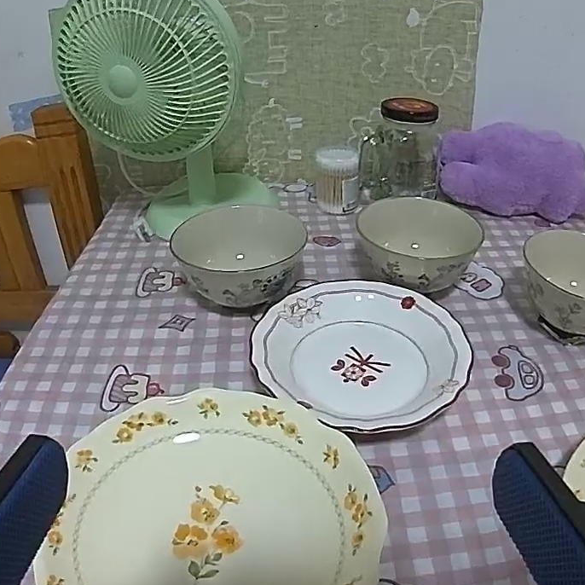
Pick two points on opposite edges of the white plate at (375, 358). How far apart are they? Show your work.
True size ≈ 17.6 cm
Edge pixels: (254, 329), (467, 382)
Size in the image = √((467 − 254)² + (382 − 329)²) = 219 px
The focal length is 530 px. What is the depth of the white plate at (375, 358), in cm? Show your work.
Distance = focal length × true size ÷ size in the image = 530 × 17.6 ÷ 219 = 42.6 cm
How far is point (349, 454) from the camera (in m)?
0.325
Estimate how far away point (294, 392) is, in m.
0.392
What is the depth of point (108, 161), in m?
0.751
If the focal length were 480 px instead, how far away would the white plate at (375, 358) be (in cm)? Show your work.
Distance = focal length × true size ÷ size in the image = 480 × 17.6 ÷ 219 = 38.6 cm
